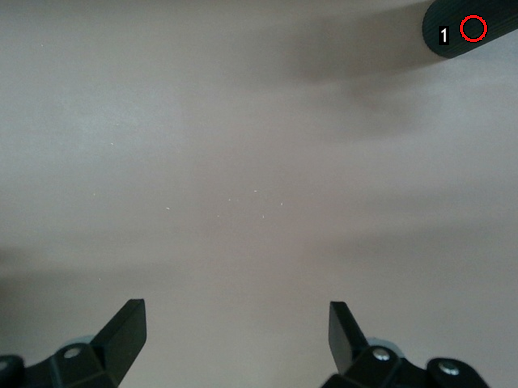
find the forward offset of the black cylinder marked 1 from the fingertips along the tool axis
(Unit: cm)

That'd be 23.8 cm.

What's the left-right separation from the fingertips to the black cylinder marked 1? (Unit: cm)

That's 27.1 cm to the right.

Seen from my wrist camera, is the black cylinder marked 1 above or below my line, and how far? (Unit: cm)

Around 23.5 cm up, I think.

